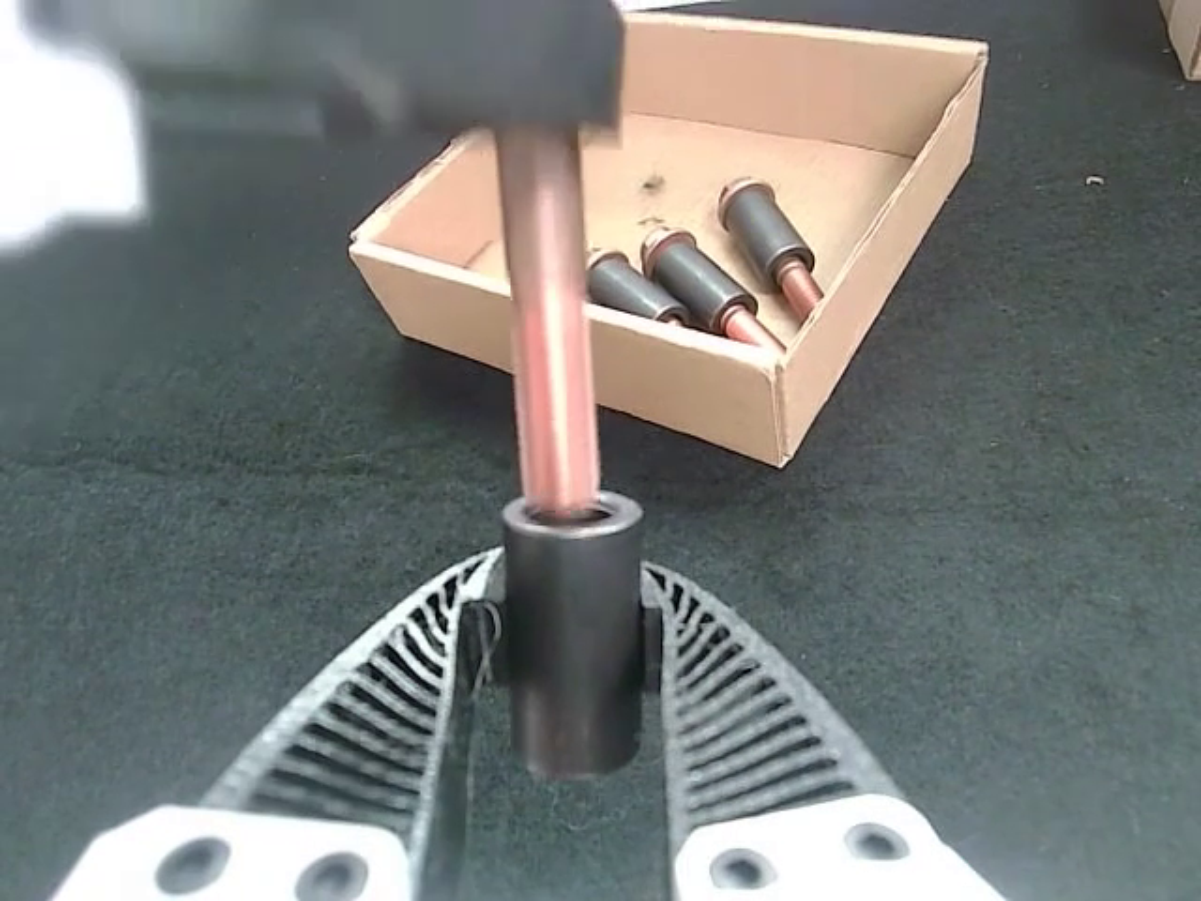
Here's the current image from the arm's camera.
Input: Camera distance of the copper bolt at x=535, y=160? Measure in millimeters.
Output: 107 mm
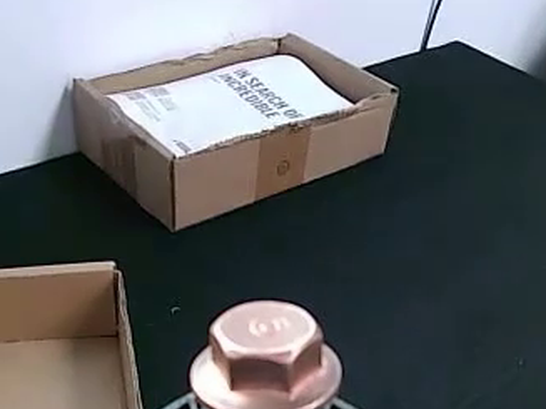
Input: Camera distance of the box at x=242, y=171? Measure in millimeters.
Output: 464 mm
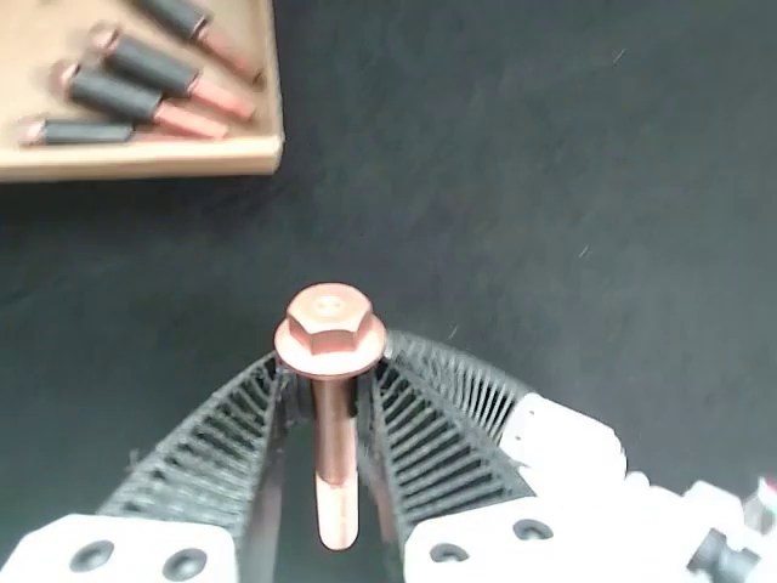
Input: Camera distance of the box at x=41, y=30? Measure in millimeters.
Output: 242 mm
